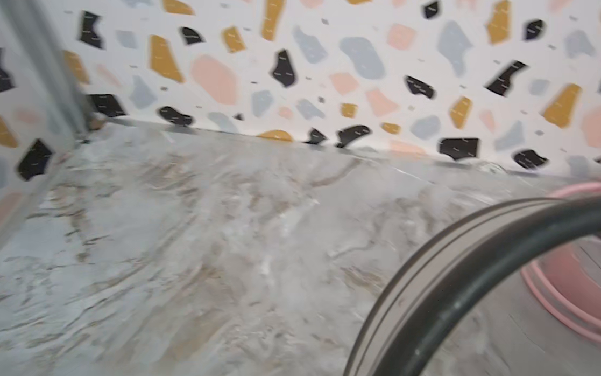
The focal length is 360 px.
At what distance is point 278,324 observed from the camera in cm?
32.1

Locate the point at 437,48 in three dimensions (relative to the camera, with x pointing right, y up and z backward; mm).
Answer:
(161, 147, -430)

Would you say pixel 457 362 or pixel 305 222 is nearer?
pixel 457 362

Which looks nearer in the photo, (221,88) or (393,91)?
(393,91)

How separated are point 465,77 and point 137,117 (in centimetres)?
45.1

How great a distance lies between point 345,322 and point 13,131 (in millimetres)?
454

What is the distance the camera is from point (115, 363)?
0.304 m

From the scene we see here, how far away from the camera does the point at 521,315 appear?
1.020 ft

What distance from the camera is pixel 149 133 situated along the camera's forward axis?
1.734ft

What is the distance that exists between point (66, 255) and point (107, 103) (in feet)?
0.833

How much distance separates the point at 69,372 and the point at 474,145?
1.663 feet

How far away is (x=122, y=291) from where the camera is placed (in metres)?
0.355

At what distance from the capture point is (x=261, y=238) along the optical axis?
393mm

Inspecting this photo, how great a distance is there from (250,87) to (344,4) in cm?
15.4

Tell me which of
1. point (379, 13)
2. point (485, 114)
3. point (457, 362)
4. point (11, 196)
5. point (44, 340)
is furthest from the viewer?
point (11, 196)

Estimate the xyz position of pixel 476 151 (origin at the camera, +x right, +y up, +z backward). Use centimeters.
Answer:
(25.0, 4.6, -49.5)

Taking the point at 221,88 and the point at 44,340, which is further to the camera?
the point at 221,88

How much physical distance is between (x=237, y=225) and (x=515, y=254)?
36.3 centimetres

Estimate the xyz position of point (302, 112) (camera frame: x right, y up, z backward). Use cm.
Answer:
(0.7, 9.0, -51.6)

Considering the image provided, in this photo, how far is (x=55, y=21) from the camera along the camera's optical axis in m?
0.511

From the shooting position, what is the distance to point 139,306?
34.2 centimetres

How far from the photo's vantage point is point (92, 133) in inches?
21.51

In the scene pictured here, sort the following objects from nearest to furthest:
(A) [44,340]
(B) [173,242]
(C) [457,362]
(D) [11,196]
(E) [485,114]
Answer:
(C) [457,362] < (A) [44,340] < (B) [173,242] < (E) [485,114] < (D) [11,196]
